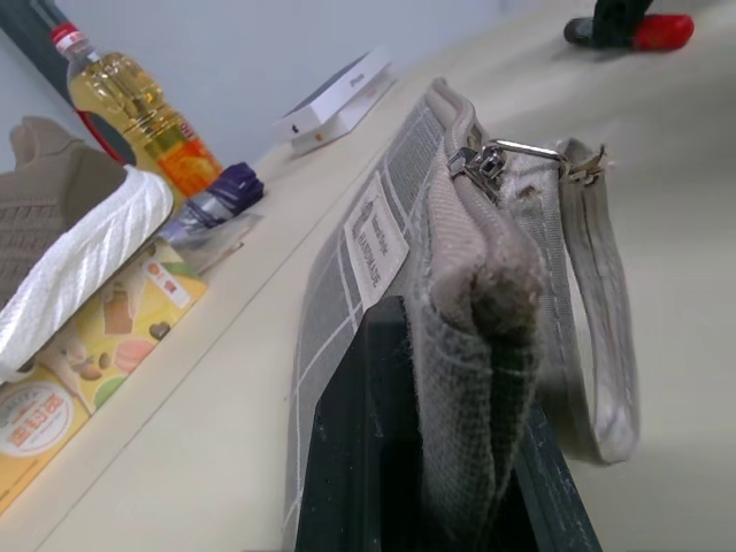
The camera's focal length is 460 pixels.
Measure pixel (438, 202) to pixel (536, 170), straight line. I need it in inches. About 1 inch
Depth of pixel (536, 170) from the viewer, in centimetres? About 9 centimetres
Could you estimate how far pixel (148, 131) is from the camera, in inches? About 21 inches
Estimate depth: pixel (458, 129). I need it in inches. About 4 inches
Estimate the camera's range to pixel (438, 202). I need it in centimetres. About 7 centimetres
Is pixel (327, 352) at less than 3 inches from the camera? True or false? False
